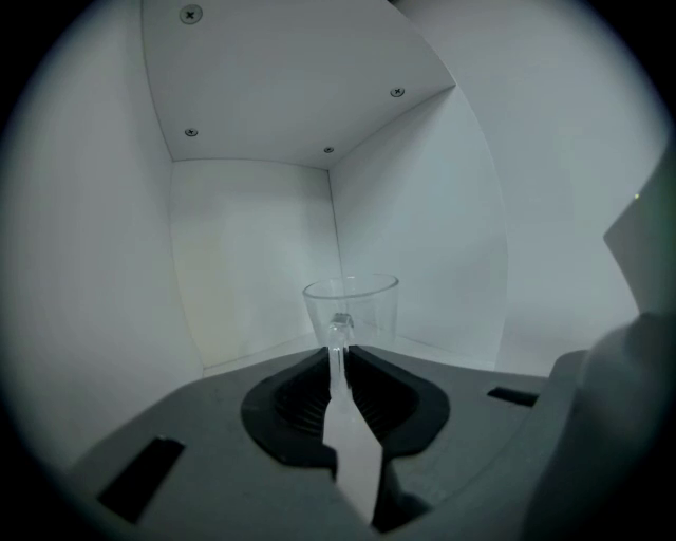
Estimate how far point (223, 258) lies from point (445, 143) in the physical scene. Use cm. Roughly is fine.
29 centimeters
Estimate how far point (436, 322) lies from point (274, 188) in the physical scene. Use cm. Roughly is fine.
29 centimeters
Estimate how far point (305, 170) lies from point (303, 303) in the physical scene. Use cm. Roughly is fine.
23 centimeters
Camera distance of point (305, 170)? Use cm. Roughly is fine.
25 centimeters
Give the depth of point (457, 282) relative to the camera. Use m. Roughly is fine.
0.15 meters
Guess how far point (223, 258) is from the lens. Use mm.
182 millimeters
